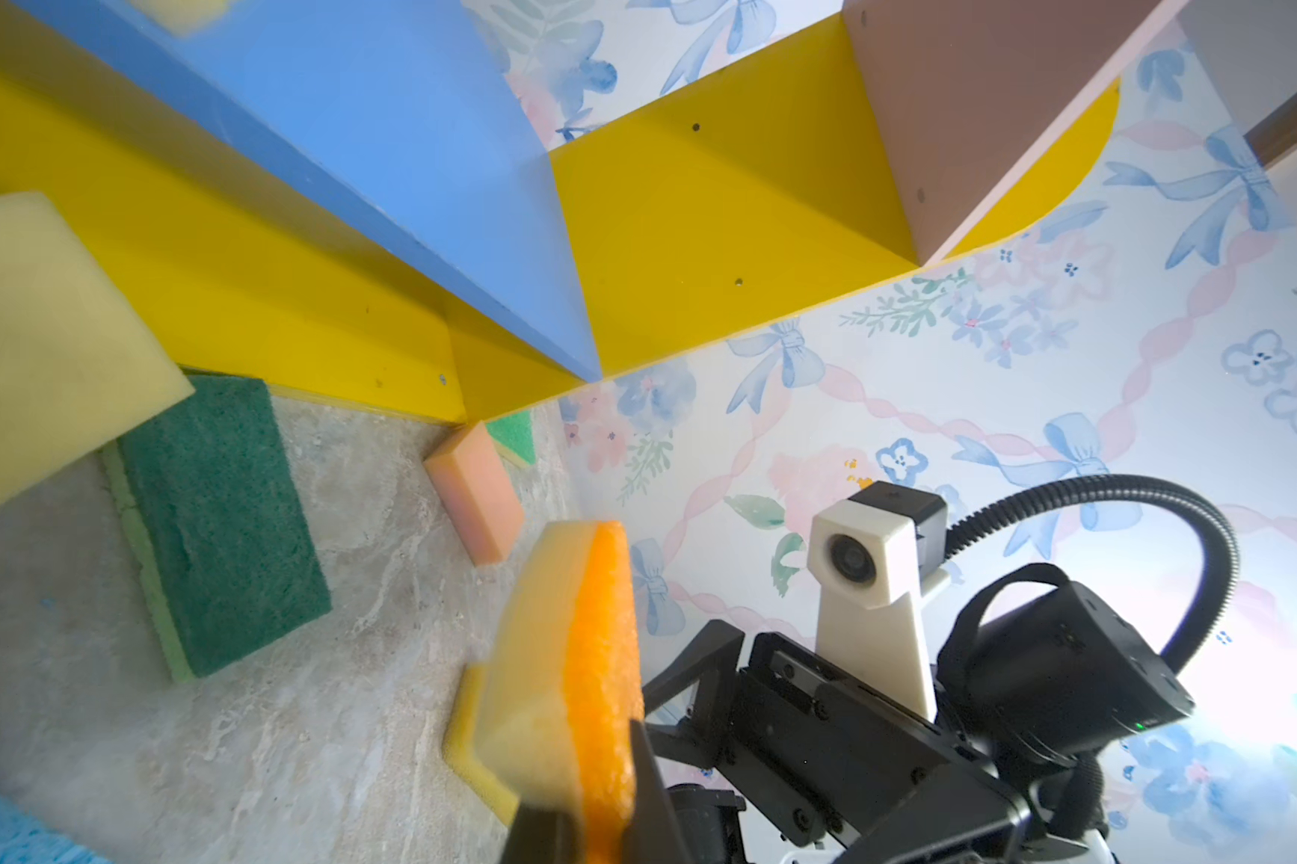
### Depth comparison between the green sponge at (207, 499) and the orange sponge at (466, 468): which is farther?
The orange sponge.

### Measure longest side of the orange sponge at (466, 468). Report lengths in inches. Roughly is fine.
4 in.

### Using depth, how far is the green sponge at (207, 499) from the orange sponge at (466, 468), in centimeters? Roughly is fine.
20 cm.

